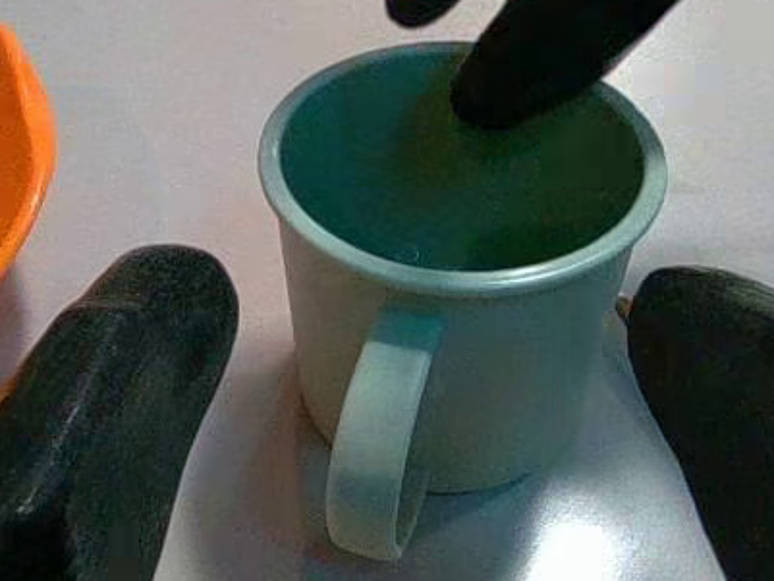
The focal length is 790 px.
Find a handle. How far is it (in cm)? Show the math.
Location: (375, 493)
Edges: (364, 555), (405, 311)
Span in the image = √((405 − 364)² + (555 − 311)²) = 247 px
Actual span ≈ 4.4 cm
Depth = focal length × actual span ÷ span in the image = 790 × 4.4 ÷ 247 = 14.1 cm
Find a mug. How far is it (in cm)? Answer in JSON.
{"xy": [456, 255], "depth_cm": 21.7}
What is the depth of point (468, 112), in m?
0.182
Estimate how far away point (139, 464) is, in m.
0.071
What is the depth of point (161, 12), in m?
0.371
